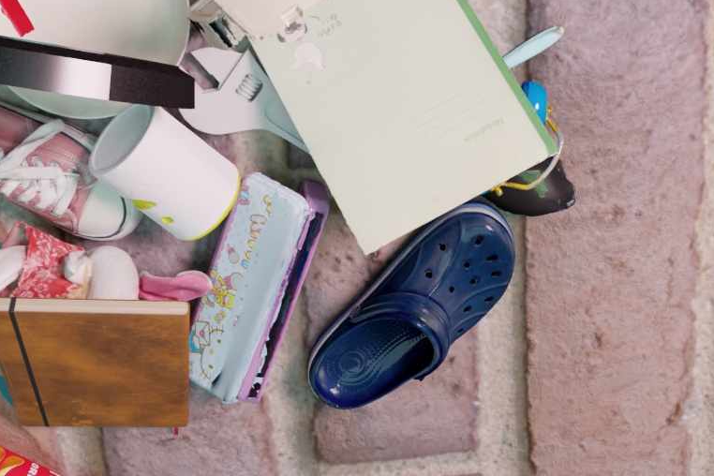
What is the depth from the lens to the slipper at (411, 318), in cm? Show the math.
Edge pixels: (504, 216), (328, 406)
True size across the view ≈ 24.4 cm
Size in the image = √((504 - 328)² + (406 - 216)²) = 259 px
Focal length ≈ 860 px
Distance = focal length × true size / size in the image = 860 × 24.4 / 259 = 81.0 cm
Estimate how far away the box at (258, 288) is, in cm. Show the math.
Edge pixels: (305, 181), (221, 402)
True size across the view ≈ 21.7 cm
Size in the image = √((305 - 221)² + (402 - 181)²) = 236 px
Distance = focal length × true size / size in the image = 860 × 21.7 / 236 = 79.1 cm
